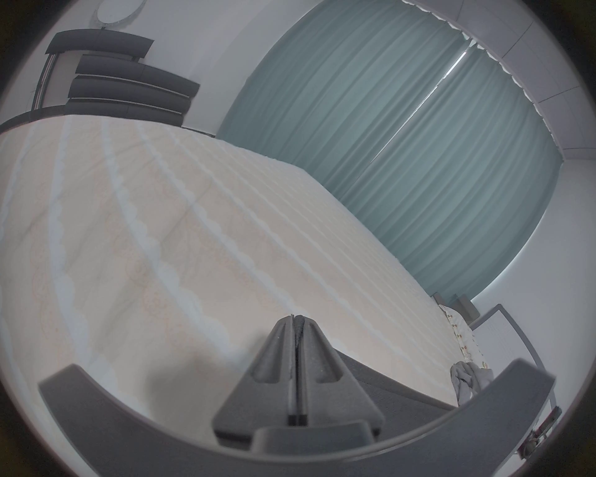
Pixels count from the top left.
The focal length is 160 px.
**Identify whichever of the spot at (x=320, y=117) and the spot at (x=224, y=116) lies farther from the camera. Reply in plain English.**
The spot at (x=224, y=116) is farther.

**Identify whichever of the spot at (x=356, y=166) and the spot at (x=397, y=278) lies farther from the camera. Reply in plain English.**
The spot at (x=356, y=166) is farther.

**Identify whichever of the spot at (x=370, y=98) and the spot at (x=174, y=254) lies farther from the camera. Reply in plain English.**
The spot at (x=370, y=98) is farther.

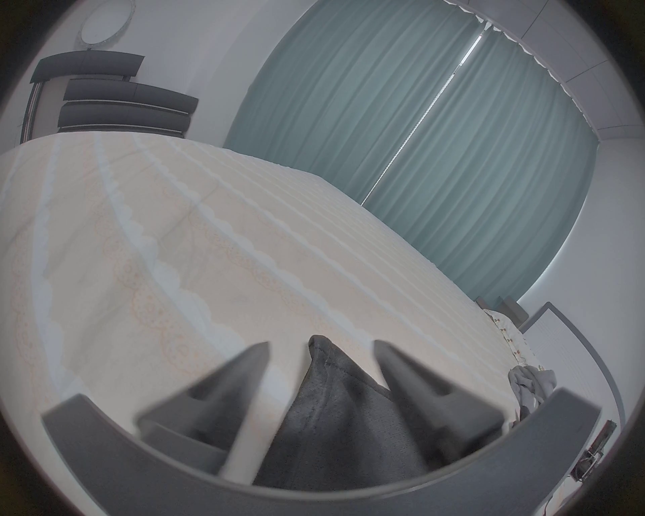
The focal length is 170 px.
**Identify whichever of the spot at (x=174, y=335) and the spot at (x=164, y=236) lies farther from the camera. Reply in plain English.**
The spot at (x=164, y=236) is farther.

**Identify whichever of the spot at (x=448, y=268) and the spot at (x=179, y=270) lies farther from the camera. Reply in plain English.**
The spot at (x=448, y=268) is farther.

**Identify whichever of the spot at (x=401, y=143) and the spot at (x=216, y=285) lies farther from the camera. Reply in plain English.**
The spot at (x=401, y=143) is farther.

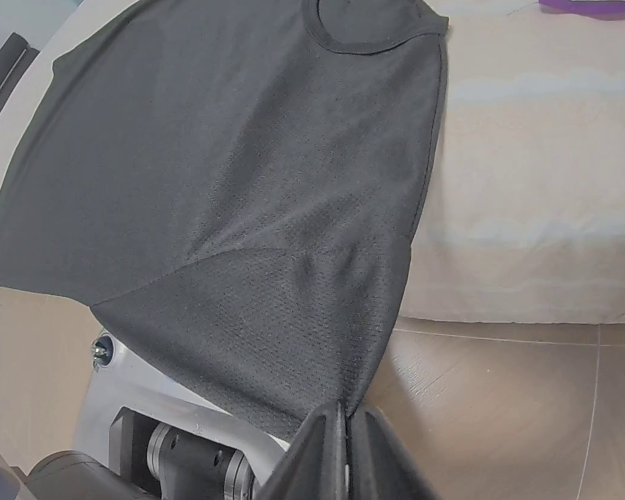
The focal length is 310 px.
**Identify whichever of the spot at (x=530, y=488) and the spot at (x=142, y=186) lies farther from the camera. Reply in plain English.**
The spot at (x=530, y=488) is farther.

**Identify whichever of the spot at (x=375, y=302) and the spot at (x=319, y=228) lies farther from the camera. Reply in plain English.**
The spot at (x=319, y=228) is farther.

